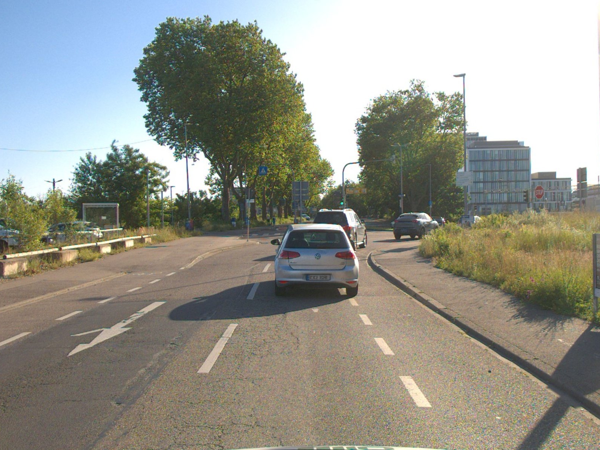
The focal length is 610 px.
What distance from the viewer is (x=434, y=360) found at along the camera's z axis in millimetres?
6785

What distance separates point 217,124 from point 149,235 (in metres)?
25.9

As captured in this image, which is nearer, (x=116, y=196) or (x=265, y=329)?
(x=265, y=329)

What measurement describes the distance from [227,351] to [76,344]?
2.25 m

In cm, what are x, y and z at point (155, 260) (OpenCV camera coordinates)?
(-543, 129, 2289)

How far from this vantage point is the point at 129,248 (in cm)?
2930

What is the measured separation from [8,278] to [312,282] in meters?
9.52

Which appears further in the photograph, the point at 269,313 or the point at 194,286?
the point at 194,286

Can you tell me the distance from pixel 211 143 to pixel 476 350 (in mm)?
59298

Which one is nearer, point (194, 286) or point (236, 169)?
point (194, 286)

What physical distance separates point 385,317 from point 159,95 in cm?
6676

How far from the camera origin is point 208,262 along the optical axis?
2288 centimetres

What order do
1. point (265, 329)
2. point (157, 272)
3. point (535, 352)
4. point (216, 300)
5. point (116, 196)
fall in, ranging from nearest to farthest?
point (535, 352), point (265, 329), point (216, 300), point (157, 272), point (116, 196)

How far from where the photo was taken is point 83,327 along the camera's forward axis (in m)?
9.18

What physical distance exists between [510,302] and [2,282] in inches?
509

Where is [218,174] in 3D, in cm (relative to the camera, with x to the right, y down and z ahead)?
(-983, -582, 7333)

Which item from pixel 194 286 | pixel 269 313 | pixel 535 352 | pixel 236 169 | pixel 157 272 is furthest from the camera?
pixel 236 169

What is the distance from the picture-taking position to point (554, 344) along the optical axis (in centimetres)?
736

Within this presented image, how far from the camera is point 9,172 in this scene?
2447 cm

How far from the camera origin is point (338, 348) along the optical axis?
735 cm

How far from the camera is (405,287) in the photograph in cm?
1417

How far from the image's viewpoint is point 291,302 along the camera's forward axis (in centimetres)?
1156

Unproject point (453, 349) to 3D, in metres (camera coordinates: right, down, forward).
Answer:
(1.89, 1.46, 7.40)
